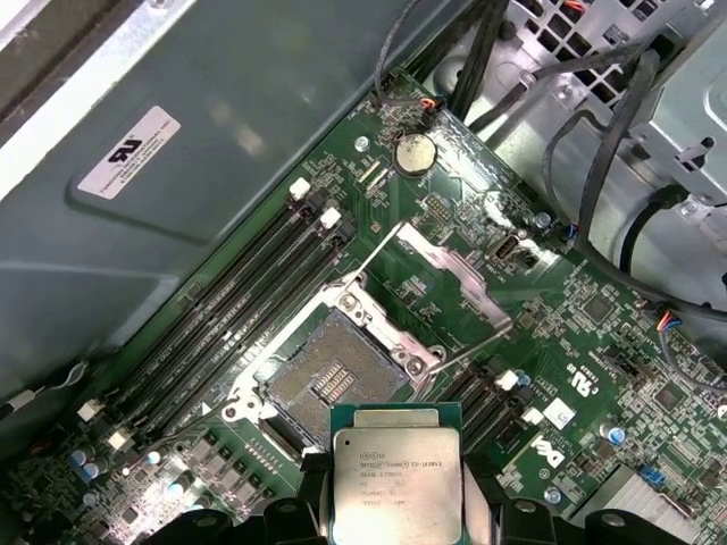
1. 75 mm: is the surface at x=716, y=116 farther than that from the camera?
Yes
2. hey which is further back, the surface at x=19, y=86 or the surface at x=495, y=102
The surface at x=495, y=102
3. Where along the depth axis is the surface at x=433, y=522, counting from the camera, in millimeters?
146 mm
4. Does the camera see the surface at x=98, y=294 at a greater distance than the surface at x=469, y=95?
No
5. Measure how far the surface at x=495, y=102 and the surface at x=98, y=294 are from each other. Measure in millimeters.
219 mm
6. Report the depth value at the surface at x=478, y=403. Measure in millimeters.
225 mm
